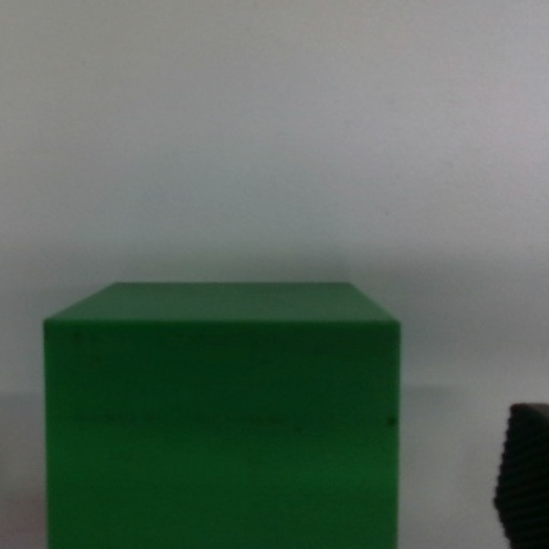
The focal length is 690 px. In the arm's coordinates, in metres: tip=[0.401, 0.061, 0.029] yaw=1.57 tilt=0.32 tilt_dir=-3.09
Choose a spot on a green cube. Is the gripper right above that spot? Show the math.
Green cube: at (221, 412)
Where the gripper would land: (239, 464)
Gap right in the picture ≈ -0.003 m
Gap up in the picture ≈ 0.013 m
Picture right, in the arm's axes = (cos(yaw), sin(yaw)) = (cos(1.57), sin(1.57)) = (0.001, 1.000)
Picture up, in the arm's axes = (-sin(yaw), cos(yaw)) = (-1.000, 0.001)
Move = gap right × picture right + gap up × picture up = -0.003 × (0.001, 1.000) + 0.013 × (-1.000, 0.001) = (-0.013, -0.003) m
Goal = tip + move = (0.401, 0.061) + (-0.013, -0.003) = (0.388, 0.058) m
Length of the move = √((-0.013)² + (-0.003)²) = 0.013 m
Lined up (within 0.02 m)? 0.013 < 0.02, so yes
